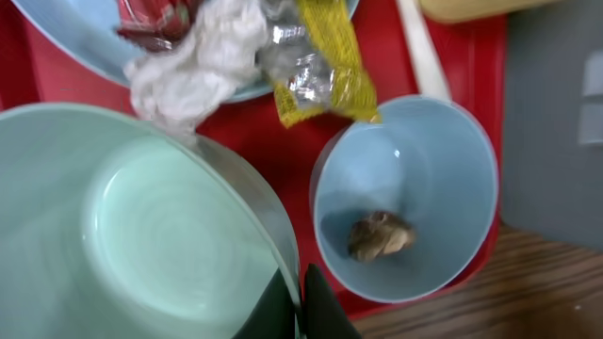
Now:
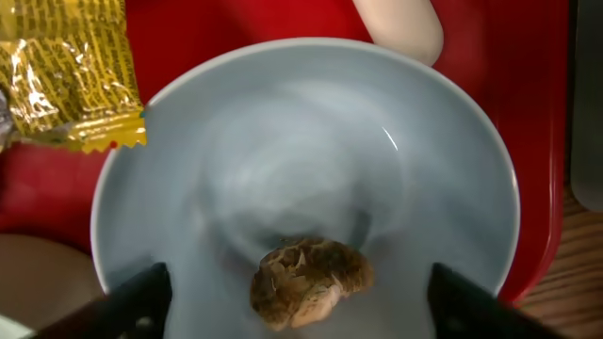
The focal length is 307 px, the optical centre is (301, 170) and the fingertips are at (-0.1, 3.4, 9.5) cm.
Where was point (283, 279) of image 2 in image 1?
[377, 225]
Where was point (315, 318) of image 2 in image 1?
[395, 249]
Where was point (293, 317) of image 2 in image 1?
[386, 245]
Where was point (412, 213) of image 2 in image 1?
[429, 208]
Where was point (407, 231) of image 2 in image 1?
[426, 218]
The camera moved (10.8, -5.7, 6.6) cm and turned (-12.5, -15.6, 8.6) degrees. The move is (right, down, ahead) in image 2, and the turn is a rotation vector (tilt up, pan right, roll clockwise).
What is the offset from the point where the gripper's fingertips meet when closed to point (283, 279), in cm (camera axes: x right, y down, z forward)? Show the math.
In image 1: (377, 225)
Lens distortion: small
With the camera's turn undone = (377, 225) rotated by (12.5, 15.6, -8.6) degrees = (476, 140)
Shift in x = 476 - 283 = 193 px
Pixels from centre = 476 - 301 = 175 px
Depth = (focal length * move right - pixels from centre * move ahead) / shift = (307 * 10.8 - 175 * 6.6) / 193 = (3315.6 - 1155) / 193 = 2160.6 / 193 = 11.2 cm
Right of the camera = (x - centre x) * depth / focal length = (283 - 301) * 11.2 / 307 = -0.7 cm
Down from the camera = (y - centre y) * depth / focal length = (279 - 170) * 11.2 / 307 = 4.0 cm
From the fingertips = (right, down, depth) - fingertips = (-0.7, 4.0, 11.2) - (-0.1, 3.4, 9.5) = (-0.6, 0.6, 1.7) cm
Would closing now pinch that exact spot? maybe
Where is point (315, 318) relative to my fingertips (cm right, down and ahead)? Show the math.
In image 1: (395, 249)
Lens distortion: small
With the camera's turn undone = (395, 249) rotated by (12.5, 15.6, -8.6) degrees = (500, 163)
Shift in x = 500 - 315 = 185 px
Pixels from centre = 500 - 301 = 199 px
Depth = (focal length * move right - pixels from centre * move ahead) / shift = (307 * 10.8 - 199 * 6.6) / 185 = (3315.6 - 1313.4) / 185 = 2002.2 / 185 = 10.8 cm
Right of the camera = (x - centre x) * depth / focal length = (315 - 301) * 10.8 / 307 = 0.5 cm
Down from the camera = (y - centre y) * depth / focal length = (318 - 170) * 10.8 / 307 = 5.2 cm
From the fingertips = (right, down, depth) - fingertips = (0.5, 5.2, 10.8) - (-0.1, 3.4, 9.5) = (0.6, 1.8, 1.3) cm
Would closing now pinch that exact spot? no
